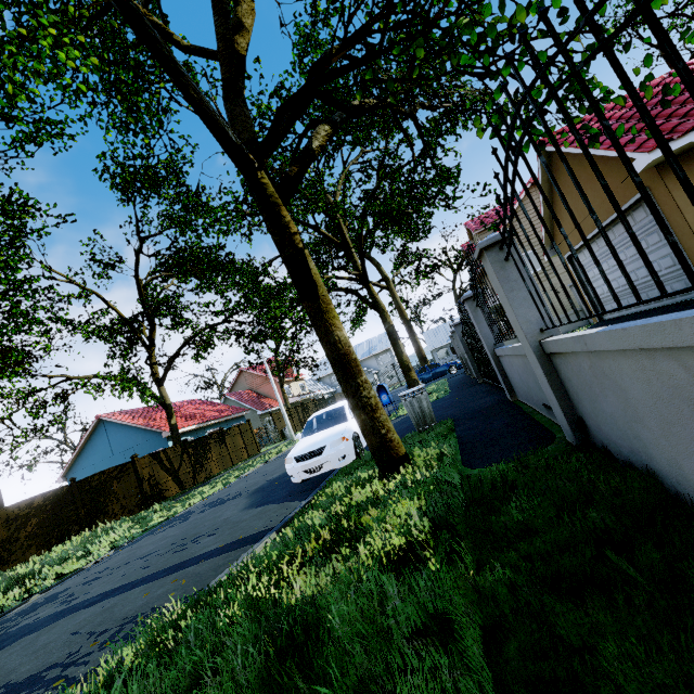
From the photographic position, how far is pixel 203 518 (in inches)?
352

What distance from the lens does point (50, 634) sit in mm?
4832

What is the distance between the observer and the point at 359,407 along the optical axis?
17.4 ft

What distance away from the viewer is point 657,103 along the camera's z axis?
8023 mm

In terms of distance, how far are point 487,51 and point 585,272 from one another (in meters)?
2.88

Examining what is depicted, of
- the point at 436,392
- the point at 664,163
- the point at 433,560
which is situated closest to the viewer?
the point at 433,560

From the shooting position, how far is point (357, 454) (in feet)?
25.9

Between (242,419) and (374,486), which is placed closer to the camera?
(374,486)

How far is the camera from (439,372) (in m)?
25.6

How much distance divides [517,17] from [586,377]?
314 centimetres

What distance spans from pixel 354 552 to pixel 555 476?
199 cm

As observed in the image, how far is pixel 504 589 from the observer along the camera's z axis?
1975mm

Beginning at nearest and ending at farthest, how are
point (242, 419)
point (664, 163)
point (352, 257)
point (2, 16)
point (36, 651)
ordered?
point (36, 651) → point (2, 16) → point (664, 163) → point (352, 257) → point (242, 419)

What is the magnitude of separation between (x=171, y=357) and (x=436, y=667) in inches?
858

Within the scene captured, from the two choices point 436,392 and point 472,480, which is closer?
point 472,480

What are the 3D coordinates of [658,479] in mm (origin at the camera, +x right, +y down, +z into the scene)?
(2276, 970, 2533)

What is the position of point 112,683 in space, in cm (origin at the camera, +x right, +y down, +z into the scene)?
(-176, 253, 260)

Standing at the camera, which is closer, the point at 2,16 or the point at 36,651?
the point at 36,651

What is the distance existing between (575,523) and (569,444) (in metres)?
1.77

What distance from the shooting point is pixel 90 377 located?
63.6 feet

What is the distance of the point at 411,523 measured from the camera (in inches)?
124

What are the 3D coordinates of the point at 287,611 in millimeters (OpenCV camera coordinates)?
(-447, 1999, 2627)

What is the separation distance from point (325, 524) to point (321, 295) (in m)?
3.20
